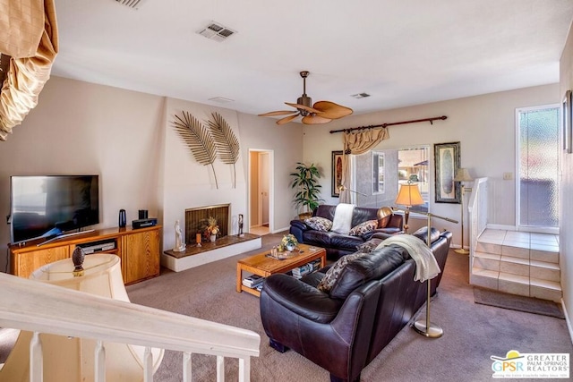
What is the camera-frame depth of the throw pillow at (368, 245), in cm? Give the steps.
Opposite edges: (358, 252), (381, 239)
True size parallel to the image plane ≈ 25.4 cm
Size in the image = sqrt((381 - 358)^2 + (252 - 239)^2) = 26 px
Focal length ≈ 280 px
Depth = focal length * true size / size in the image = 280 * 25.4 / 26 = 273.5 cm
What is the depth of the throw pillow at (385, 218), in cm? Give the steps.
Opposite edges: (388, 206), (379, 228)
True size parallel to the image plane ≈ 22.5 cm
Size in the image = sqrt((388 - 379)^2 + (228 - 206)^2) = 24 px
Depth = focal length * true size / size in the image = 280 * 22.5 / 24 = 262.5 cm
